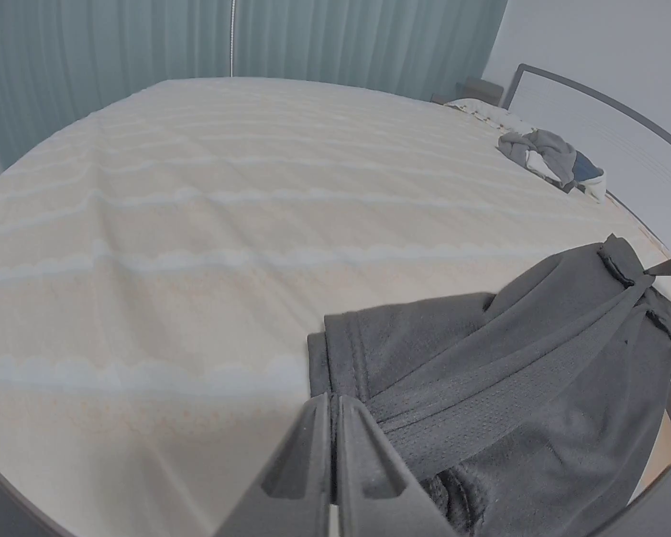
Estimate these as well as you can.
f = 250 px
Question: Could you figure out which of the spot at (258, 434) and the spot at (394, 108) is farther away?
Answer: Probably the spot at (394, 108).

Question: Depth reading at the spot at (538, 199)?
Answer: The depth is 37.3 cm.

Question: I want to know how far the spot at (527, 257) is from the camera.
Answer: Depth: 21.6 cm.

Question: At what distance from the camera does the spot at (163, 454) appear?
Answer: About 6.7 cm.

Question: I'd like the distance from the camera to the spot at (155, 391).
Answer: 8.2 cm from the camera.

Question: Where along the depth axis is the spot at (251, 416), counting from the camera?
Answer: Looks like 8.8 cm.

